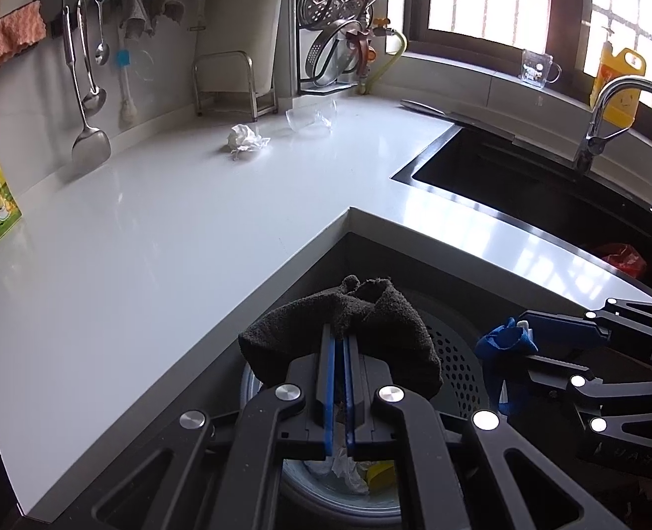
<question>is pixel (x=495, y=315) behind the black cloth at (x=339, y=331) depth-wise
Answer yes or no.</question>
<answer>yes</answer>
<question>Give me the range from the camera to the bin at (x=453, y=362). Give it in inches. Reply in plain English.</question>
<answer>Somewhere near 13 in.</answer>
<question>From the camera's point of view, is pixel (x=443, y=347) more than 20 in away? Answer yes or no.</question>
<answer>no</answer>
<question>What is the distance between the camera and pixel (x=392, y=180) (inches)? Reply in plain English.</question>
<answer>Somewhere near 16 in.</answer>
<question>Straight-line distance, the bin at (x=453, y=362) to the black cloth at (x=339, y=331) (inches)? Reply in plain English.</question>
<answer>The distance is about 11 in.</answer>
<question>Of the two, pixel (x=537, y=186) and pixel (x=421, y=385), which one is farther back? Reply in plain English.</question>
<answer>Looks like pixel (x=537, y=186).</answer>
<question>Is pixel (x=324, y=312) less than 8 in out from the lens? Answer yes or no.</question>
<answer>yes</answer>
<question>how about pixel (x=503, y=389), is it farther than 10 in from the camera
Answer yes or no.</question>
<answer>no</answer>
